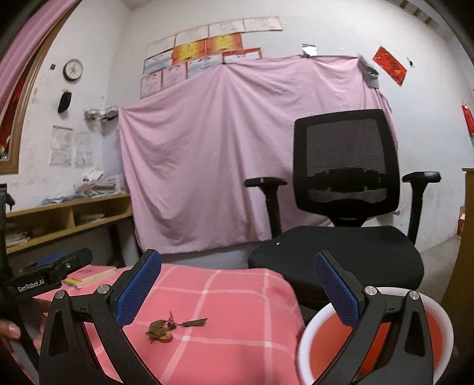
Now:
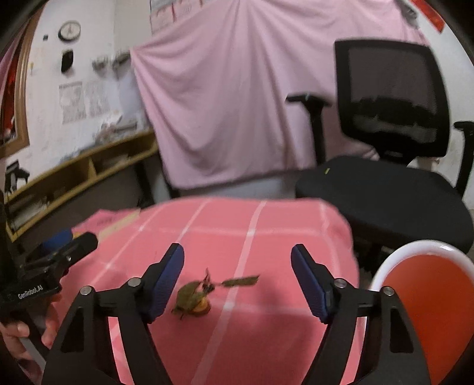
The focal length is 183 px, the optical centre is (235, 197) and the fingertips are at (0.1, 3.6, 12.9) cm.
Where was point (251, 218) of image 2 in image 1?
[206, 281]
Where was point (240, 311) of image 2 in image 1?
[194, 341]
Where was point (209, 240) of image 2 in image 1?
[173, 295]
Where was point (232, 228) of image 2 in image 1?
[191, 288]
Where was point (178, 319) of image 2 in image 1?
[149, 343]
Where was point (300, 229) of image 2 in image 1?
[245, 290]
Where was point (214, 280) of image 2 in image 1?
[176, 321]
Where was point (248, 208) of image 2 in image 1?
[205, 274]
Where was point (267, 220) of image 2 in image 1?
[219, 283]
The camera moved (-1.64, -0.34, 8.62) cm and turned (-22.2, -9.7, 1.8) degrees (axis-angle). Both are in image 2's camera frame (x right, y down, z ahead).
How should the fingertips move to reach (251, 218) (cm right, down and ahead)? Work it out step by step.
Same point in image 1: (206, 281)
Lens distortion: too large to triangulate
Depth by eye ≈ 26.0 cm
Right of the camera = (x - centre x) * depth / focal length = (251 - 235) * 26.0 / 183 = 2.3 cm
Down from the camera = (y - centre y) * depth / focal length = (218 - 197) * 26.0 / 183 = 3.0 cm
From the fingertips = (right, down, depth) - fingertips = (2.3, 3.0, 26.0) - (0.1, 3.6, 12.9) = (2.2, -0.6, 13.1) cm
Between the fingers? no
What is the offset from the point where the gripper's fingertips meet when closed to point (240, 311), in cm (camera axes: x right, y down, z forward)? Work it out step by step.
Same point in image 1: (194, 341)
Lens distortion: too large to triangulate
Depth by eye ≈ 14.3 cm
Right of the camera ≈ 0.5 cm
Down from the camera ≈ 10.4 cm
From the fingertips = (right, down, depth) - fingertips = (0.5, 10.4, 14.3) - (0.1, 3.6, 12.9) = (0.4, 6.8, 1.4) cm
Between the fingers? no
